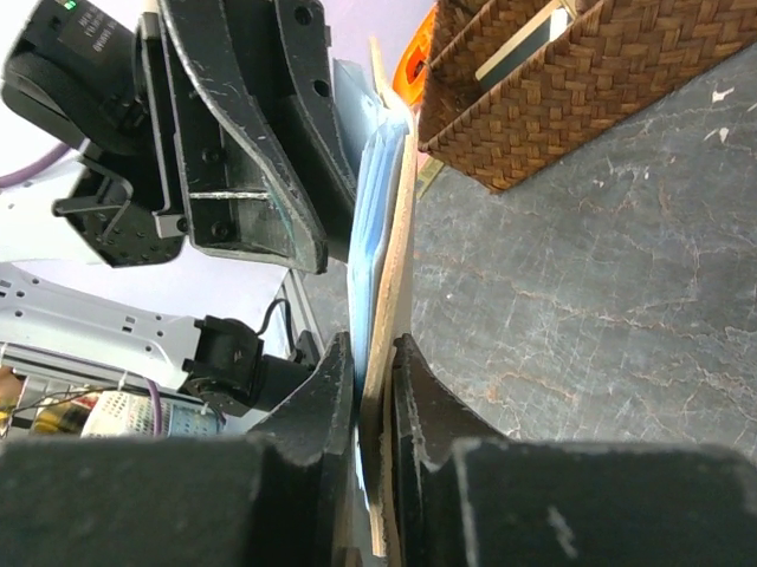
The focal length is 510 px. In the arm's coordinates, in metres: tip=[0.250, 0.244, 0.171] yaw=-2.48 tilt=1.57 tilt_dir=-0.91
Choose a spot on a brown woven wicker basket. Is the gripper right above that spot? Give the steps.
Brown woven wicker basket: pixel (640, 44)
Going straight down, the gripper lands at: (690, 455)
Offset right in the picture ≈ 0.076 m, after correcting for the viewing angle (in raw pixels, the point is left of the landing spot)
Offset up in the picture ≈ 0.185 m
Picture right, in the arm's axes = (cos(yaw), sin(yaw)) = (cos(-2.48), sin(-2.48)) = (-0.789, -0.614)
Picture up, in the arm's axes = (-sin(yaw), cos(yaw)) = (0.614, -0.789)
Move = offset right × picture right + offset up × picture up = 0.076 × (-0.789, -0.614) + 0.185 × (0.614, -0.789) = (0.054, -0.193) m
Goal = tip + move = (0.250, 0.244) + (0.054, -0.193) = (0.304, 0.051) m
Length of the move = √(0.054² + (-0.193)²) = 0.200 m
Lined up (within 0.02 m)? 0.200 ≥ 0.02, so no
